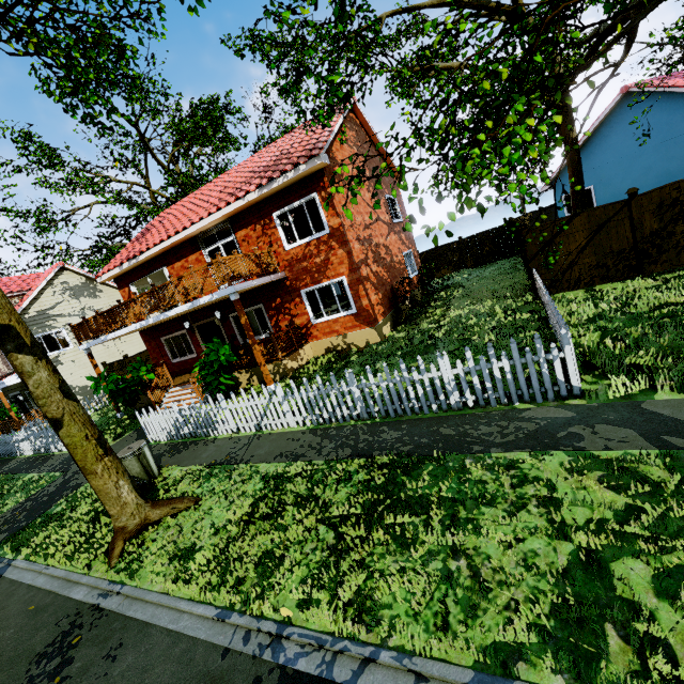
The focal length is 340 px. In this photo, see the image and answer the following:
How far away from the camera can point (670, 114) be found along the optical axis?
643 inches

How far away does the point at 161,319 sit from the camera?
500 inches

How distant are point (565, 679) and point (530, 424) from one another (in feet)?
11.0

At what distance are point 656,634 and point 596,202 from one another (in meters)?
24.7

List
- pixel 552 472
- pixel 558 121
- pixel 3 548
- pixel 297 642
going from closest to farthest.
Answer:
pixel 297 642 < pixel 558 121 < pixel 552 472 < pixel 3 548

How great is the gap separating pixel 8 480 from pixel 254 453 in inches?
471

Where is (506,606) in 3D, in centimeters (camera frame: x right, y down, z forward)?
(151, 243, 315)

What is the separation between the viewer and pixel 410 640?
3.10 meters

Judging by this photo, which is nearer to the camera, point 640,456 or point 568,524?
point 568,524

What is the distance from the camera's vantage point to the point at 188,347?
20.6 m

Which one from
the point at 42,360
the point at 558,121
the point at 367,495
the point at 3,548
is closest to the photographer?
the point at 558,121

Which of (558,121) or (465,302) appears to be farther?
(465,302)

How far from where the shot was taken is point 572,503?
386cm

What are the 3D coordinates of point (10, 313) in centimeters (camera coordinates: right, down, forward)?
(-548, -47, 565)

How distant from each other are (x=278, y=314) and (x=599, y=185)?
2048 cm

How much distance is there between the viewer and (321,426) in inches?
315

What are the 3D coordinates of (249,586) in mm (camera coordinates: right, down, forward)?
(-1186, 3132, 4387)

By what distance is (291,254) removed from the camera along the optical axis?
42.8ft

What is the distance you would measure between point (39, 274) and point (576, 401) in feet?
98.8

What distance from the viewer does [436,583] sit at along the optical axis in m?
3.55

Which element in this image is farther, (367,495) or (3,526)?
(3,526)

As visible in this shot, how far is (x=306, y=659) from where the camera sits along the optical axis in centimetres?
333

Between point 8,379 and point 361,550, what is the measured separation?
24.5m
